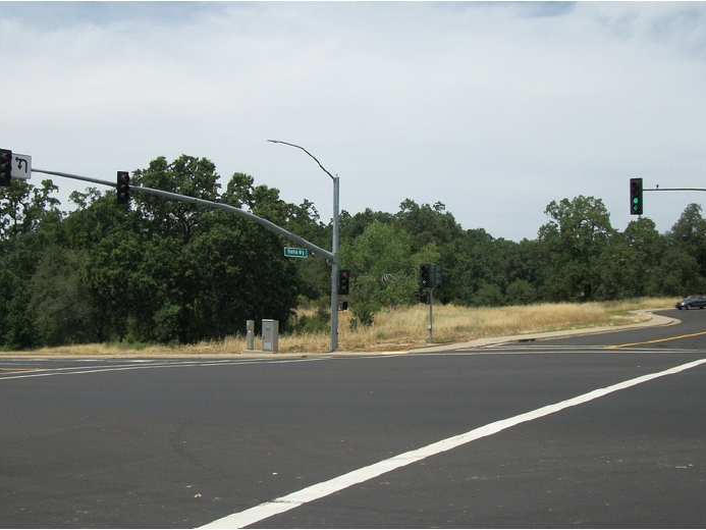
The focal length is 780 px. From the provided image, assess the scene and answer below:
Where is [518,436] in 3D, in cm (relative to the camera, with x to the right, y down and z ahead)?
(224, 234, 1062)

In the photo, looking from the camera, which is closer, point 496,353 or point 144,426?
point 144,426

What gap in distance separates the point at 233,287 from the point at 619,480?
5190 cm

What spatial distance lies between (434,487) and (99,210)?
191 feet

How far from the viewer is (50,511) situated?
742 centimetres

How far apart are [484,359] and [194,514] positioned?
18.9 m

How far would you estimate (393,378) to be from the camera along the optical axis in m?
19.0

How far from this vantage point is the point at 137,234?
5834 cm

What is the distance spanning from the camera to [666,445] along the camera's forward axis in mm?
9811

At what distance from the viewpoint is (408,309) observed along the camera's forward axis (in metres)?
76.9

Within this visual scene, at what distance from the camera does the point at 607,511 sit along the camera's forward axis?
6977 millimetres

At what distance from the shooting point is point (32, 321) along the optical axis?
73901 millimetres

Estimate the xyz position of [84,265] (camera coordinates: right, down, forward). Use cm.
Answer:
(-2375, 5, 6785)

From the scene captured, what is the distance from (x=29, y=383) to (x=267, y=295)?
132ft

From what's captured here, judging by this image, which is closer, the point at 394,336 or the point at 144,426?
the point at 144,426

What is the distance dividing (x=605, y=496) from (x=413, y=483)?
190 centimetres

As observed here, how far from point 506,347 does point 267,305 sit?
3031cm

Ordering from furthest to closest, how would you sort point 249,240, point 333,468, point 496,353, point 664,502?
1. point 249,240
2. point 496,353
3. point 333,468
4. point 664,502

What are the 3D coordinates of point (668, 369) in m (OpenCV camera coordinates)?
(7.91, 2.62, 19.69)

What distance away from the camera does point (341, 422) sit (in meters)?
12.2

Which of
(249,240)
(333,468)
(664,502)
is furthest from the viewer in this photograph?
(249,240)

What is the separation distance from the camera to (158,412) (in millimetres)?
13782

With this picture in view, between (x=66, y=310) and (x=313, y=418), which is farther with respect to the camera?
(x=66, y=310)
